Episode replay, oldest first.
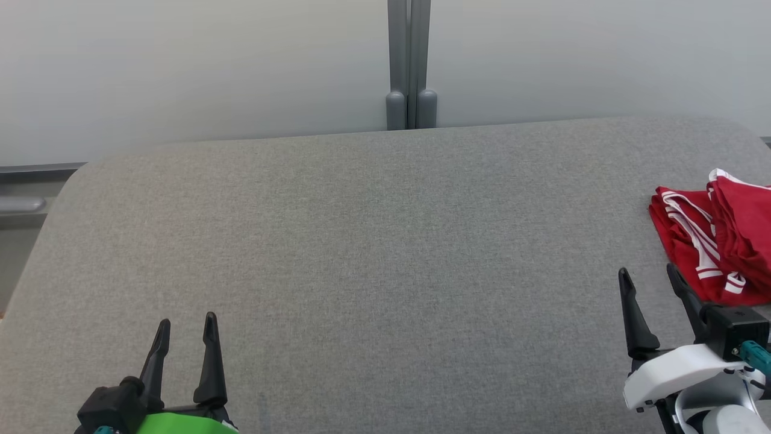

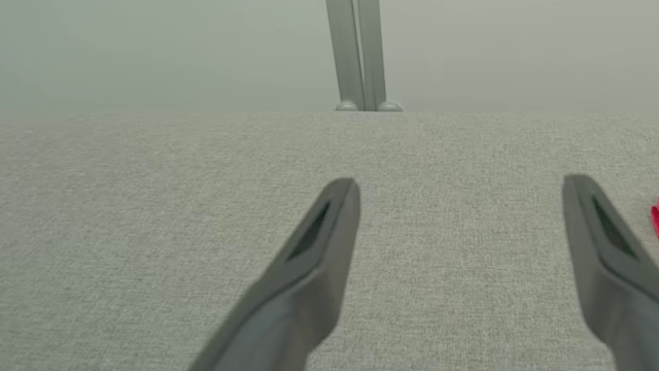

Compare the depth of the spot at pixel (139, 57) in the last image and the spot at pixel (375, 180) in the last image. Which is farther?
the spot at pixel (139, 57) in the last image

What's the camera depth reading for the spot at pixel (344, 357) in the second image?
approximately 26.1 centimeters

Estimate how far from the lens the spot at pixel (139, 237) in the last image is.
approximately 35.9 centimeters

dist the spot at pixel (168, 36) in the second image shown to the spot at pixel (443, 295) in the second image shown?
approximately 70.0 centimeters

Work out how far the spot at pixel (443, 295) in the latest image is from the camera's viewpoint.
approximately 28.1 centimeters

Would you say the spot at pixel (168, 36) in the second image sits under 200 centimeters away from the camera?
yes

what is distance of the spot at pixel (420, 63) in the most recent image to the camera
approximately 75.3 centimeters

